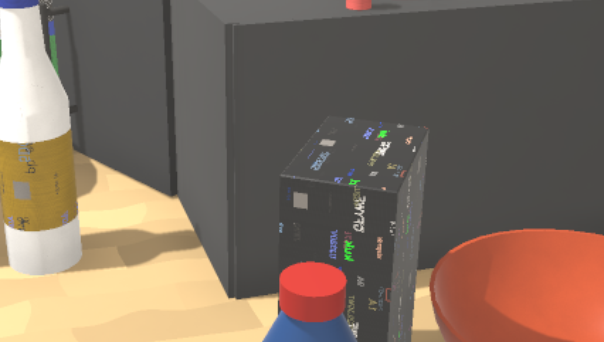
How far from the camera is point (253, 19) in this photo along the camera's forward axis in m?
0.57

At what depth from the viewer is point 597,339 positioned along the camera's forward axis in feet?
1.94

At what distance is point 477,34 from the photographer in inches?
24.46

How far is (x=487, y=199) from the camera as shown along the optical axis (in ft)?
2.25

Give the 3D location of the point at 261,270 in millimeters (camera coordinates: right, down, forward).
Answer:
(-31, 76, 638)

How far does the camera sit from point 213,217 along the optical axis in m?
0.66

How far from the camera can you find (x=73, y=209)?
0.67 meters

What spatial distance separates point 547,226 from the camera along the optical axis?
0.72m

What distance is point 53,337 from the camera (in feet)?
1.93

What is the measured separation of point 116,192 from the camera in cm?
80.9
